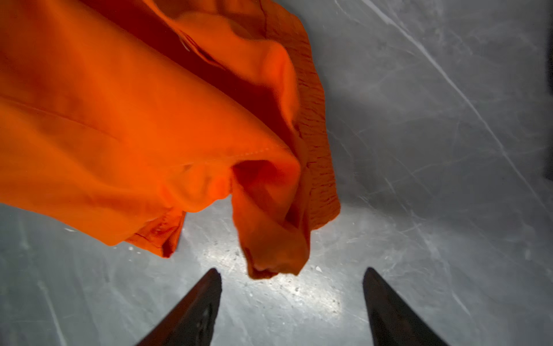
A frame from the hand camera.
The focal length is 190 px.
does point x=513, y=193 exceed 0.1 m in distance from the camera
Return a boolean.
True
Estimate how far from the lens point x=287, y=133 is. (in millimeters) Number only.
113
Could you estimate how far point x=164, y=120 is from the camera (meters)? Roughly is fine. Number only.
0.10
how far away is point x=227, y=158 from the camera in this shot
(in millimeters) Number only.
103
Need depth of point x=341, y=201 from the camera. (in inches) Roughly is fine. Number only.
7
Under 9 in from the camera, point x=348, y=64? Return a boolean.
True
